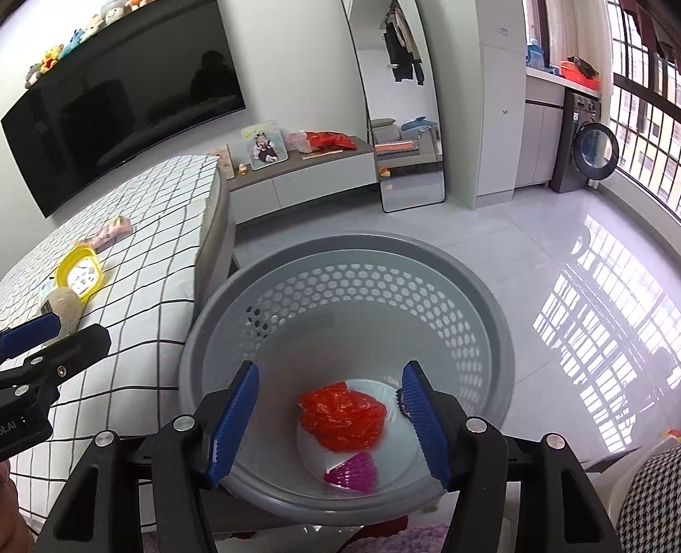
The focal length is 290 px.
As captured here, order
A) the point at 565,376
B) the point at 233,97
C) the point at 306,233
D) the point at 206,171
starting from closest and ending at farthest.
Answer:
the point at 206,171
the point at 565,376
the point at 233,97
the point at 306,233

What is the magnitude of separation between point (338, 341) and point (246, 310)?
0.460 ft

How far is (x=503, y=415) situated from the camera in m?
0.141

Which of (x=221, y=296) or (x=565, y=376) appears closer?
(x=221, y=296)

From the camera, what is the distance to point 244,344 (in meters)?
0.279

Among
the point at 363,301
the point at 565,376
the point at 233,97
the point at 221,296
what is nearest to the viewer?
the point at 221,296

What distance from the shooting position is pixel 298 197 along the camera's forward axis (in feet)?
4.627

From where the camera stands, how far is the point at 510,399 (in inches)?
5.82

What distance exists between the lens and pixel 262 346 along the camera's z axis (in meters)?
0.308

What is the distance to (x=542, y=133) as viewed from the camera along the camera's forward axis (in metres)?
1.343

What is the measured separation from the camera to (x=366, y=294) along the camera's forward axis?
1.089ft

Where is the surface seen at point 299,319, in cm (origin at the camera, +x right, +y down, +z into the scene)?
(-4.9, 5.1, 33.8)

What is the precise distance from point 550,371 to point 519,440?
1.055m

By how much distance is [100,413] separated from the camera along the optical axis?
0.140m

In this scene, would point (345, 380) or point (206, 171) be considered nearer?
point (345, 380)

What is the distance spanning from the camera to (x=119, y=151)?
3.461 ft

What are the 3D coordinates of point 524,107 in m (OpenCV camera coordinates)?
(1.020, -0.964, 1.141)

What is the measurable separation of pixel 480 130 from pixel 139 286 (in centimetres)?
152.8

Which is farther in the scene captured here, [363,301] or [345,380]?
[345,380]

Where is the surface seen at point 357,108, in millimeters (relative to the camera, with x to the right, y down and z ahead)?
(98, -924, 1382)

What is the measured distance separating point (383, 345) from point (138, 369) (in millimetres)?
284

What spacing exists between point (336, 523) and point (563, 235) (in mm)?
1825

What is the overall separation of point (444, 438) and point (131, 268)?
0.346 metres
